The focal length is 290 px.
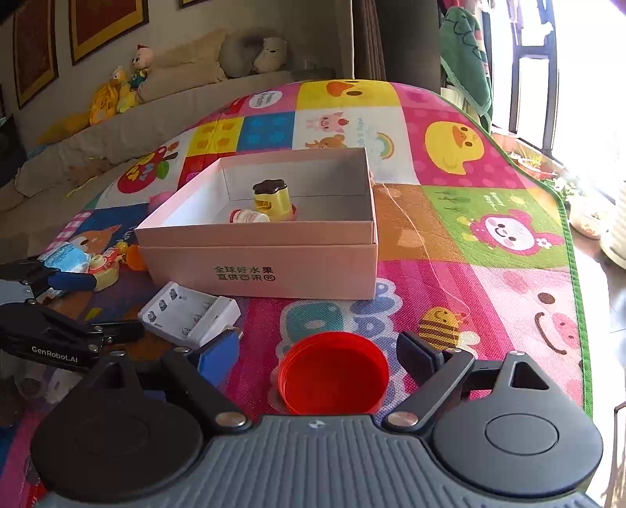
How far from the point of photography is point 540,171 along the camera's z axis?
1.686 m

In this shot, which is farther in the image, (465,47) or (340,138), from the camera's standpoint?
(465,47)

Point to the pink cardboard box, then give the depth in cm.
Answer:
(258,269), 21.7 cm

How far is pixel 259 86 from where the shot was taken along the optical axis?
104.8cm

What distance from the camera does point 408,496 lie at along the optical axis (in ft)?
0.113

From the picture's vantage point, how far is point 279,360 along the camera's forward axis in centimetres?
18.7

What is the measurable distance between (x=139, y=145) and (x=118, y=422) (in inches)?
61.10

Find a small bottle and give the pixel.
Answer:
(248, 216)

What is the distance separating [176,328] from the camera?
0.201 metres

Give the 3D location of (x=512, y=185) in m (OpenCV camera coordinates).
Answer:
(0.331, -0.134, 0.399)

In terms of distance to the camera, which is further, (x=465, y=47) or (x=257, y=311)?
(x=465, y=47)

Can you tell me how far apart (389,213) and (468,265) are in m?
0.114

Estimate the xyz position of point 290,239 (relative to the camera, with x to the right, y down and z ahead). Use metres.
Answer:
(-0.018, -0.017, 0.199)

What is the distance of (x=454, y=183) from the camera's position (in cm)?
41.1

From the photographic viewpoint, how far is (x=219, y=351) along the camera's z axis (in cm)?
10.8

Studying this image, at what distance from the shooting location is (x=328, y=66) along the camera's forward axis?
1.132 meters

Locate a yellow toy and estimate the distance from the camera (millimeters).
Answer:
(271, 199), 313 millimeters

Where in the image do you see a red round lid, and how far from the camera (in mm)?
(335, 371), 171 mm

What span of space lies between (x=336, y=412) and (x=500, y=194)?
0.406 meters

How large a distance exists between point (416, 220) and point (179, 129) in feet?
4.090

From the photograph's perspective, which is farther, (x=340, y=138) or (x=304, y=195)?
(x=340, y=138)
